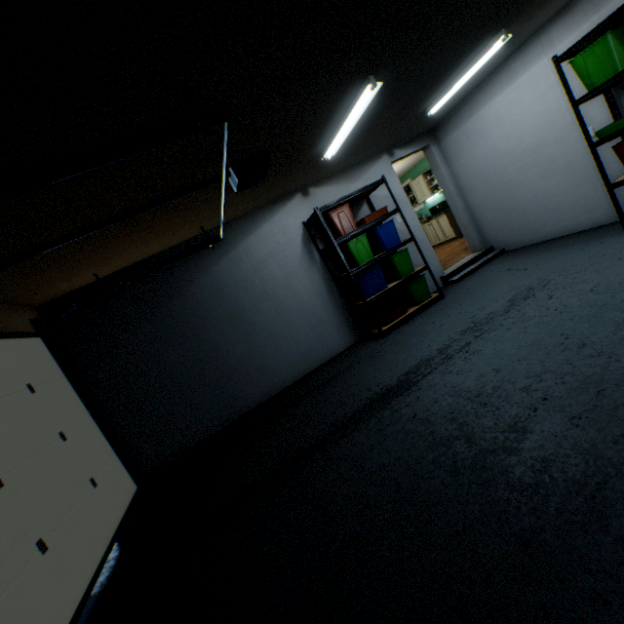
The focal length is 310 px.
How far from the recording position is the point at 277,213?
4.62 metres

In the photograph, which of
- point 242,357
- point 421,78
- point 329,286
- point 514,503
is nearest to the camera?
point 514,503

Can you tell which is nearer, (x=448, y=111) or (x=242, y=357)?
(x=242, y=357)

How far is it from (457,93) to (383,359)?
12.5ft

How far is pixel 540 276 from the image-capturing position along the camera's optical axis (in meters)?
3.49

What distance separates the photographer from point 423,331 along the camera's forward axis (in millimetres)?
3742

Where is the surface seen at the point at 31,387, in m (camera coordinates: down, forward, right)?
(0.68, 2.83, -2.54)

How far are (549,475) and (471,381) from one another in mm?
969

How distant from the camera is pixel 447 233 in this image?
9000 mm

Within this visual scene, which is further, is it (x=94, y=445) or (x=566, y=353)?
(x=94, y=445)

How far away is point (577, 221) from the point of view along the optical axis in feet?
14.0

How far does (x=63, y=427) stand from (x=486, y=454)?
11.6 ft

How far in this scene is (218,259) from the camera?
4.35m

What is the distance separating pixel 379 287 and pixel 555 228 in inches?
107

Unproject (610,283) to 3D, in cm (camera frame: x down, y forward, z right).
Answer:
(-24, 255, 245)

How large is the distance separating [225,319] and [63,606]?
297 cm

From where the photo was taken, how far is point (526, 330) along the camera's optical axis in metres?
2.54

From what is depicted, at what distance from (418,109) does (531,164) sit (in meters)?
1.82

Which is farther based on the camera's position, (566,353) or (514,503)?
(566,353)

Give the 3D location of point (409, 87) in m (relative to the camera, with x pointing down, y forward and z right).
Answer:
(-2.37, 3.29, 1.03)

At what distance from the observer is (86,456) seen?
302 centimetres

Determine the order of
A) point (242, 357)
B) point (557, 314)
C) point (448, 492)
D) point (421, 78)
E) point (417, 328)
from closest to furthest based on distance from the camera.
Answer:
point (448, 492)
point (557, 314)
point (421, 78)
point (417, 328)
point (242, 357)

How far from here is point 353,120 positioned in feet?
10.1
